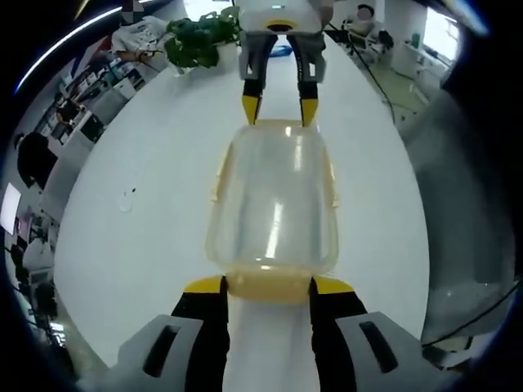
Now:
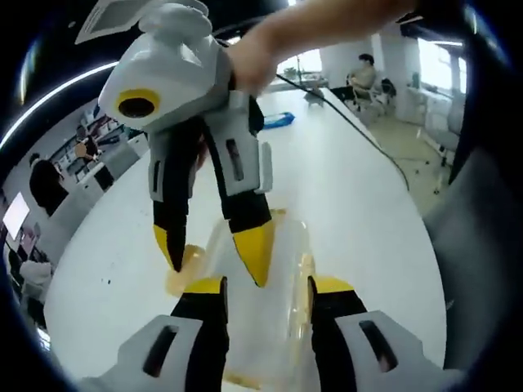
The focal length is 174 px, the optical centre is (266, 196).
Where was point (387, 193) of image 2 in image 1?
[371, 108]
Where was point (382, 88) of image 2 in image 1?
[378, 38]
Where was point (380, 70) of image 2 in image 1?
[379, 22]
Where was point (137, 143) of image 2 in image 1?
[122, 87]
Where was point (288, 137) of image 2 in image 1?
[289, 64]
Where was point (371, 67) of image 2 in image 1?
[370, 17]
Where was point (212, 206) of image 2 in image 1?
[234, 108]
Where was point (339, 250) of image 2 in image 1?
[337, 133]
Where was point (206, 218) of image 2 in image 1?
[230, 116]
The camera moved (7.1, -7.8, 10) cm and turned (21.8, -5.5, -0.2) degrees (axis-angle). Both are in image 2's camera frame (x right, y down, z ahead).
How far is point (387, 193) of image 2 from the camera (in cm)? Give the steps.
Match in image 1: (371, 108)
Lens distortion: too large to triangulate
Depth by eye ≈ 27.1 cm
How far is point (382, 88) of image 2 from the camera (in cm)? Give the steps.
Match in image 1: (378, 38)
Lens distortion: too large to triangulate
Depth by eye ≈ 231.4 cm
